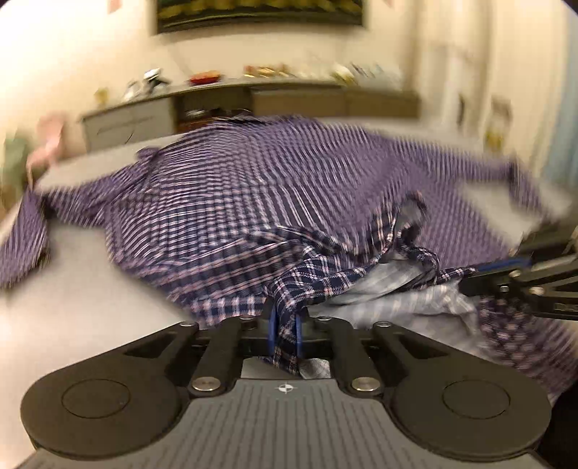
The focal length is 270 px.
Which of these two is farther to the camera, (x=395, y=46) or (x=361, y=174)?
(x=395, y=46)

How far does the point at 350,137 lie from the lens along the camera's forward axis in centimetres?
53.6

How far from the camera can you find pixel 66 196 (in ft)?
1.082

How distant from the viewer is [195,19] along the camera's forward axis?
1195mm

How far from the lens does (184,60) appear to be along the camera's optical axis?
143.0cm

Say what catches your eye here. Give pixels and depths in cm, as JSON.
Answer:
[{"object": "purple plaid shirt", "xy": [252, 194], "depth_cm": 36.7}, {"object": "long sideboard", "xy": [252, 105], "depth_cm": 151.5}, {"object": "grey table", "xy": [72, 307], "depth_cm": 21.9}]

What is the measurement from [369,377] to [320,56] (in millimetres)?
2103

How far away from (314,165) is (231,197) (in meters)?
0.157

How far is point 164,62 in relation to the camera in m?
1.395

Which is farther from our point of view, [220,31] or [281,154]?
[220,31]

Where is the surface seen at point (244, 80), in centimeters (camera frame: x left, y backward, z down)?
(27.6, -146.0, -101.7)

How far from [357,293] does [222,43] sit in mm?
1913

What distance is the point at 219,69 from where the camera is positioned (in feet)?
5.069

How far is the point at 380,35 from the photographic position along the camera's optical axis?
1560 mm

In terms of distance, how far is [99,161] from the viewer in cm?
52.7

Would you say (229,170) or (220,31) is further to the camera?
(220,31)

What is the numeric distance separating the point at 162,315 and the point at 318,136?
454 millimetres

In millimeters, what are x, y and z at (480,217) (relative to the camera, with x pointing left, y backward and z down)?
(-308, -356, -42)
